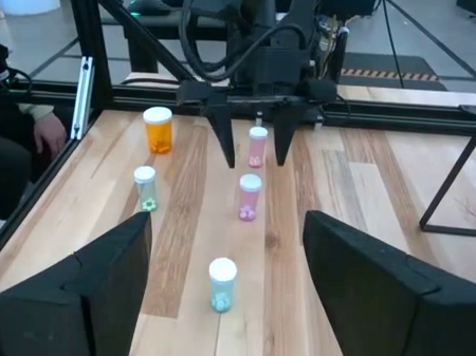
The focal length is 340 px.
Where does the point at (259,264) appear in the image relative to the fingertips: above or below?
Below
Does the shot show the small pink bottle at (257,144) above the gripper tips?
Yes
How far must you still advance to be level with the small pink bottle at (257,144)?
0.399 metres
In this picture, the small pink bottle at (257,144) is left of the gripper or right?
Right
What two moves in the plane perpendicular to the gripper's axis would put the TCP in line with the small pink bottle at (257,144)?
Right: 0.079 metres and down: 0.094 metres
